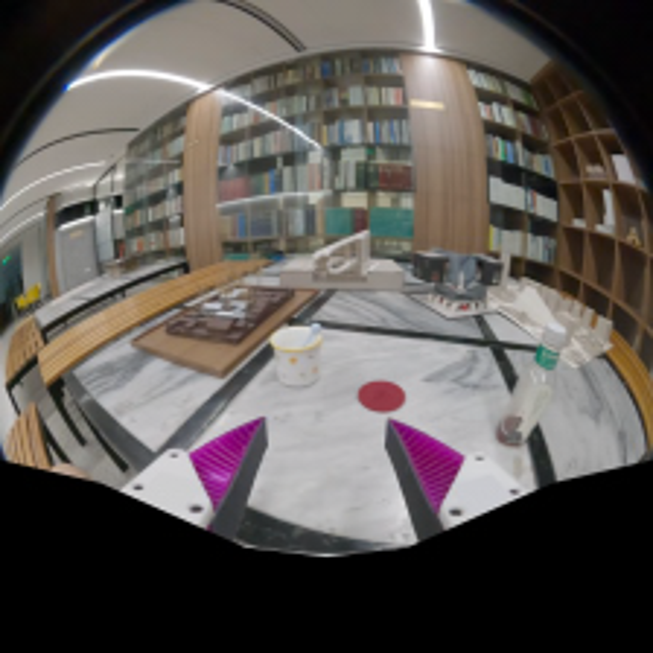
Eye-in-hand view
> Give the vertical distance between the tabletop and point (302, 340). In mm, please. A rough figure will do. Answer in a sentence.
Measured up from the tabletop, point (302, 340) is at 71mm.
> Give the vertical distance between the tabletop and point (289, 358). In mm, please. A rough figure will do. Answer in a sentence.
Measured up from the tabletop, point (289, 358) is at 70mm.
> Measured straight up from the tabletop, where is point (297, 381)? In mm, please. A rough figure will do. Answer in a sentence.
Relative to the tabletop, the height of point (297, 381) is 17mm.
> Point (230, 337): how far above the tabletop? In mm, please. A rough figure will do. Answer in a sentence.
Relative to the tabletop, the height of point (230, 337) is 29mm.
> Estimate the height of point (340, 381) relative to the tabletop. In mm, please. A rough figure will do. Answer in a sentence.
Measured up from the tabletop, point (340, 381) is at 0mm.
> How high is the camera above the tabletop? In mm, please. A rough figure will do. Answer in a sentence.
The lens's height over the tabletop is 311mm.
